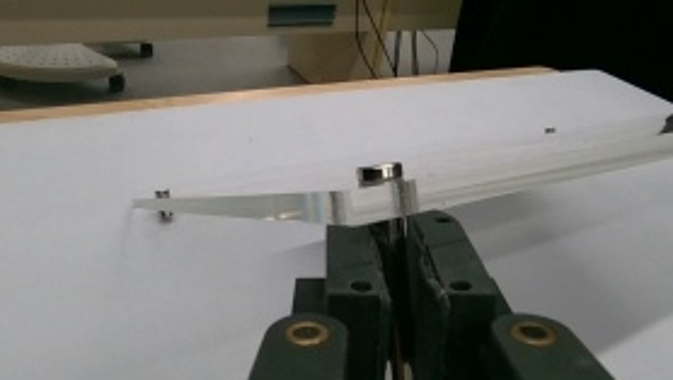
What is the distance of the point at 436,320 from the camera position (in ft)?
0.254

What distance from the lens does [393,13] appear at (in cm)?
156.2

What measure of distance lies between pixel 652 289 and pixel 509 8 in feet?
3.820

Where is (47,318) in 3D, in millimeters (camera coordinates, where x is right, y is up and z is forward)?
(-122, -54, 218)

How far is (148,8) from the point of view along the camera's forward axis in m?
1.280

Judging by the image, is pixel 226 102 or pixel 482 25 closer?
pixel 226 102

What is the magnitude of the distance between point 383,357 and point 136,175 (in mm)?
272

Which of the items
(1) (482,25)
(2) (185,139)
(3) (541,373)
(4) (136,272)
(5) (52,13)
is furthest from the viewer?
(1) (482,25)

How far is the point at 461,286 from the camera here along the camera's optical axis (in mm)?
79

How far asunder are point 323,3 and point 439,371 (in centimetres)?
149.3

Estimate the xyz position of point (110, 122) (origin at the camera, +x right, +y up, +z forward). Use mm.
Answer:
(-158, 47, 368)

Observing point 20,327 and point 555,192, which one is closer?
point 20,327

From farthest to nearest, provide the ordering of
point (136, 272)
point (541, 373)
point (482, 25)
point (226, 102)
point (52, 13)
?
point (482, 25)
point (52, 13)
point (226, 102)
point (136, 272)
point (541, 373)

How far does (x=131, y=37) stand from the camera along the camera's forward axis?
129.7cm

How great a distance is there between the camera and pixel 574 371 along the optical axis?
0.062 m

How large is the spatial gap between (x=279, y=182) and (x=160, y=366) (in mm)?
150

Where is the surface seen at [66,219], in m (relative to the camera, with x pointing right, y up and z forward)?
(-0.142, -0.015, 0.274)

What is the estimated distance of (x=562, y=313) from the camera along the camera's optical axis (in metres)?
0.262

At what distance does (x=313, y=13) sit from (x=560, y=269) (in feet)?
4.299

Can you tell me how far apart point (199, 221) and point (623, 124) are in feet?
1.334

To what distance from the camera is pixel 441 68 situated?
1.855m

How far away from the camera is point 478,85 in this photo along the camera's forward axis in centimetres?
53.0

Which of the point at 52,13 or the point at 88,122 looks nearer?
the point at 88,122
